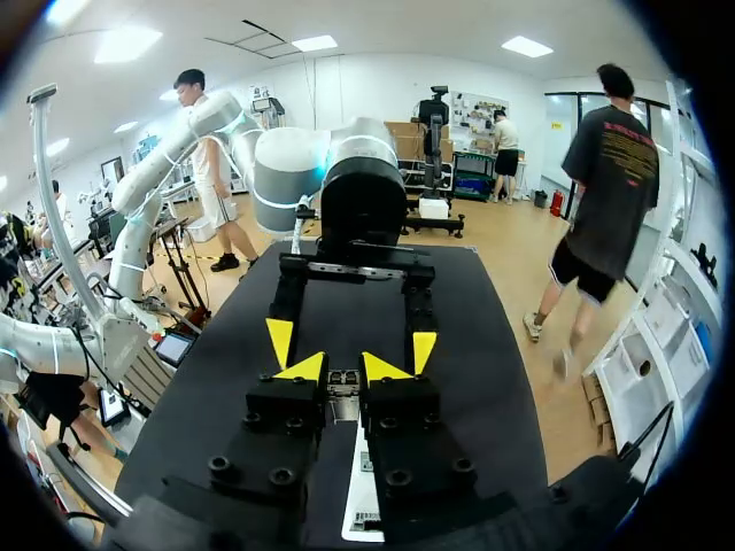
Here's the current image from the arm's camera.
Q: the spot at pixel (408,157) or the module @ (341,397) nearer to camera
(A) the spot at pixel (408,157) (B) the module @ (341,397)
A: B
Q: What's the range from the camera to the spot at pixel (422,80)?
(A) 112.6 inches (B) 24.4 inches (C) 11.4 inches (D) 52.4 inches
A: A
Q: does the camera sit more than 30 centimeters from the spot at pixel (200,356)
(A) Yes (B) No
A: A
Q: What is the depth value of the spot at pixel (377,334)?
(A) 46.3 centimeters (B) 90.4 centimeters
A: A
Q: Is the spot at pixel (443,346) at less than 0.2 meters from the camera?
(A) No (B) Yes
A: A
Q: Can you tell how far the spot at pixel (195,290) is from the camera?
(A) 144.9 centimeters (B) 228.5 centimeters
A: A
